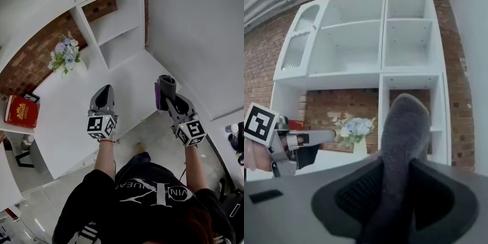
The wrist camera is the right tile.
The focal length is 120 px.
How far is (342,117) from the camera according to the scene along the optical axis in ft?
2.940

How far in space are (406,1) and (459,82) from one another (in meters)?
0.722

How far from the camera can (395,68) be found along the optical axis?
488mm

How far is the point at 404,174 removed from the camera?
0.100 meters

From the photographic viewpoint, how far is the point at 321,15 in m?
0.609

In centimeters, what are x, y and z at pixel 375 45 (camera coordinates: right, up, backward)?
(4.8, 53.1, -74.2)

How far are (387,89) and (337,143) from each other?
535 millimetres

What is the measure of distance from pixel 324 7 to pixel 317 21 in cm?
12.9

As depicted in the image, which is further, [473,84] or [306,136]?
[473,84]

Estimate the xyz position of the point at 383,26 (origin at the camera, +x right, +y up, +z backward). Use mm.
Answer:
(65, 499, -510)

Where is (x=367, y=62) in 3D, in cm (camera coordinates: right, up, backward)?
(-0.5, 40.1, -77.7)

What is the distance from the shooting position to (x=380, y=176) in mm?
104

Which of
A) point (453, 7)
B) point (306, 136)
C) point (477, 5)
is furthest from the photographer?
point (453, 7)

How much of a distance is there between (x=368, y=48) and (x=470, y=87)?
0.814 metres

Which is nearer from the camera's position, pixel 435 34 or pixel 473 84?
pixel 435 34

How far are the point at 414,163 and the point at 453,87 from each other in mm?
857

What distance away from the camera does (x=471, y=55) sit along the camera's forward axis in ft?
1.798

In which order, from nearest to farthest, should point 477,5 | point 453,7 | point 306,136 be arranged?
point 306,136
point 477,5
point 453,7

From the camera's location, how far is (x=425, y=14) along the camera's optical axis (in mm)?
548

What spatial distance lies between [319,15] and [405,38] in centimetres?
59.9

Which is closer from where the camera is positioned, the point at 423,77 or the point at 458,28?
the point at 423,77

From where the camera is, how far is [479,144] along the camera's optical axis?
0.586 meters

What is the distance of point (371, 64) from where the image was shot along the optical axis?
768 mm
